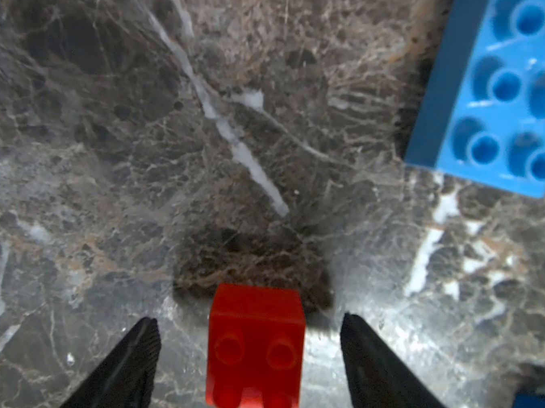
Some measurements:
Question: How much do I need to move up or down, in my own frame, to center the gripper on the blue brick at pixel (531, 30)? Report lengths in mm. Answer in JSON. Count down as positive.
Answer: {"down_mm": -87}

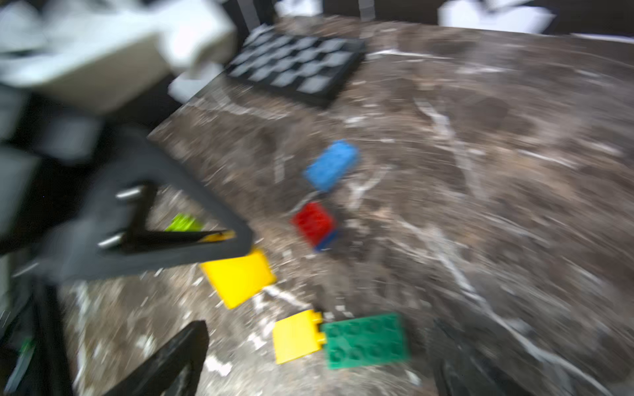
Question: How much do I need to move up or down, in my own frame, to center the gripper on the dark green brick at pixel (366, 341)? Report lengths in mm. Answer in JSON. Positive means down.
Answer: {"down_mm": 88}

